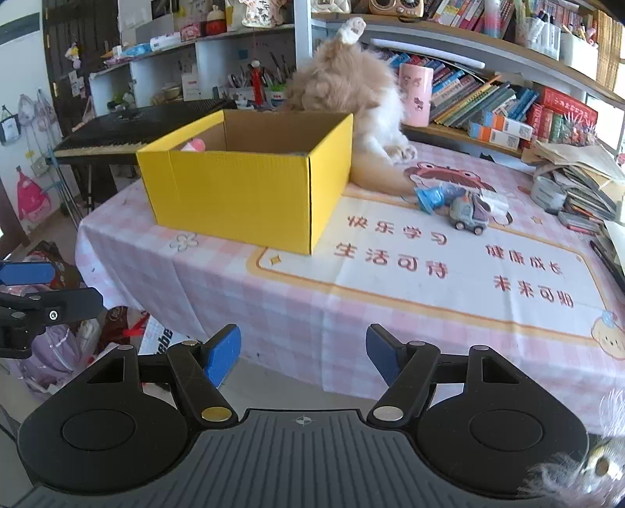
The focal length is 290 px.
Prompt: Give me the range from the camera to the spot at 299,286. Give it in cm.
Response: about 29.6 centimetres

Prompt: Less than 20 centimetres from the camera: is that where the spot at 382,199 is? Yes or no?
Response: no

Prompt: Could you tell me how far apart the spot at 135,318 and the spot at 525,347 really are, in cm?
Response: about 118.3 centimetres

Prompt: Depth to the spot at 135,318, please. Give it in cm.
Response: about 100.1 centimetres

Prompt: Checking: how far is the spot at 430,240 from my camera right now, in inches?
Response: about 13.7 inches

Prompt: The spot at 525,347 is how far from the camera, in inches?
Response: about 8.6 inches

